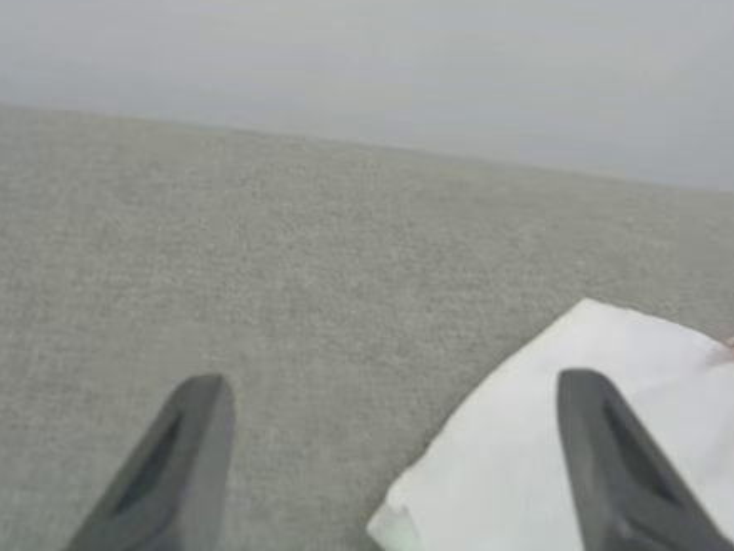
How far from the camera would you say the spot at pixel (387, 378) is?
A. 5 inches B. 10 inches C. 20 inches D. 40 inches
B.
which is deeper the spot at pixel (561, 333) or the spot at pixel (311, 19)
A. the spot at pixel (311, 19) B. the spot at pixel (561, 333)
A.
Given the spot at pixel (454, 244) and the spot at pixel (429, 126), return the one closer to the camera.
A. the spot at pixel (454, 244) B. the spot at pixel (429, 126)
A.
